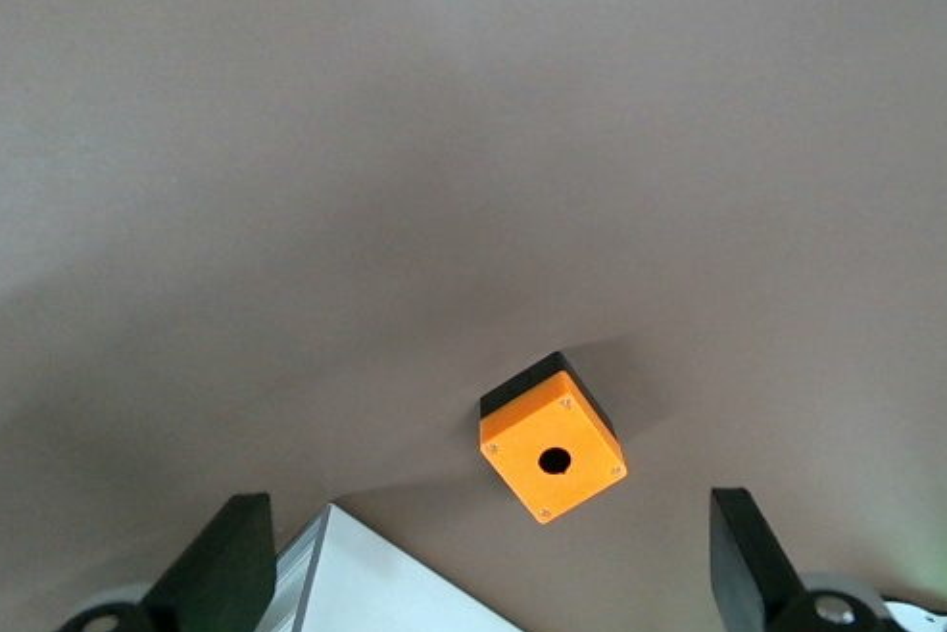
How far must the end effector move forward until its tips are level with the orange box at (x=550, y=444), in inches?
In the pointing direction, the distance still to close between the jaws and the orange box at (x=550, y=444) is 12.6 in.

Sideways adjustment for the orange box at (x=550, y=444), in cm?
The sideways correction needed to align the end effector with the orange box at (x=550, y=444) is 2.0 cm to the right.

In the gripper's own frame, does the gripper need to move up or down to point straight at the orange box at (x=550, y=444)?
In the gripper frame, the vertical direction toward the orange box at (x=550, y=444) is down.

